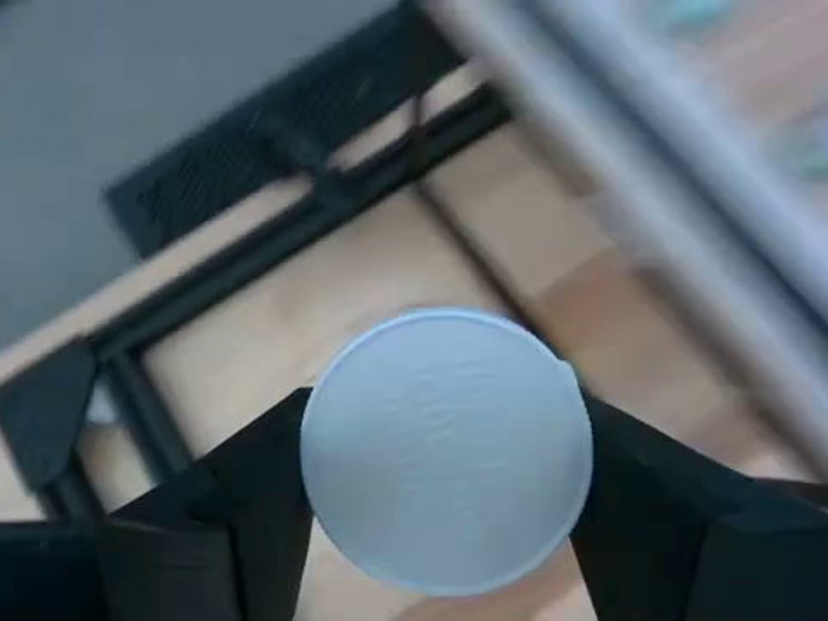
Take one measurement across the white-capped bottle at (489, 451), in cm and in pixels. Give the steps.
Real size ≈ 4.5 cm
Endpoints: (301, 451), (592, 451)
Size in the image = 592 - 301 = 291 px
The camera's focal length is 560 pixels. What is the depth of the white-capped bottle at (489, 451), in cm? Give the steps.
Distance from the camera = focal length · real size / size in the image = 560 · 4.5 / 291 = 8.7 cm
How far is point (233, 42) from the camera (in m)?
1.33
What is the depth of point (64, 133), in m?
1.30
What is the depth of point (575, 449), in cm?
8.5
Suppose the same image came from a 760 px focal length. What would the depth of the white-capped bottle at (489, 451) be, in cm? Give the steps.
Distance from the camera = focal length · real size / size in the image = 760 · 4.5 / 291 = 11.8 cm
